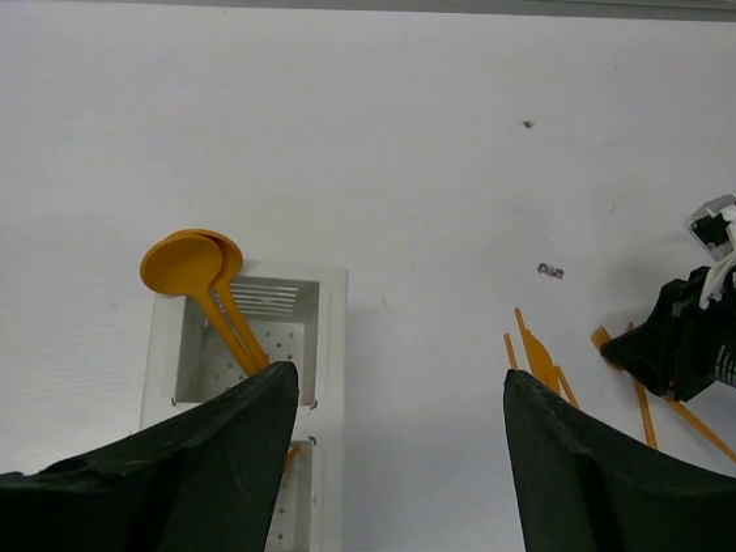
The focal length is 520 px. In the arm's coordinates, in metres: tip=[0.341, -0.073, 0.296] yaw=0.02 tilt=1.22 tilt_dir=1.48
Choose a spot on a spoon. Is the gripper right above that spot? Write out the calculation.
Spoon: pixel (181, 264)
Where the gripper would land: (332, 430)
Gap right in the picture ≈ -0.086 m
Gap up in the picture ≈ 0.079 m
Picture right, in the arm's axes = (cos(yaw), sin(yaw)) = (cos(0.02), sin(0.02)) = (1.000, 0.020)
Picture up, in the arm's axes = (-sin(yaw), cos(yaw)) = (-0.020, 1.000)
Move = gap right * picture right + gap up * picture up = -0.086 * (1.000, 0.020) + 0.079 * (-0.020, 1.000) = (-0.088, 0.077) m
Goal = tip + move = (0.341, -0.073) + (-0.088, 0.077) = (0.253, 0.004) m
Distance to move = sqrt((-0.088)^2 + 0.077^2) = 0.117 m
Lined up (within 0.02 m)? 0.117 >= 0.02, so no
